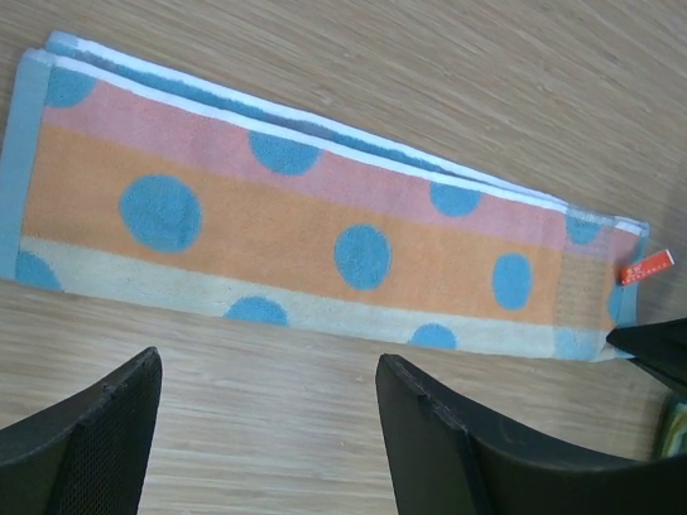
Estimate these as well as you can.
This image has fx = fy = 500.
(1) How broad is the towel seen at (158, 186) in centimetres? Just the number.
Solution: 13.5
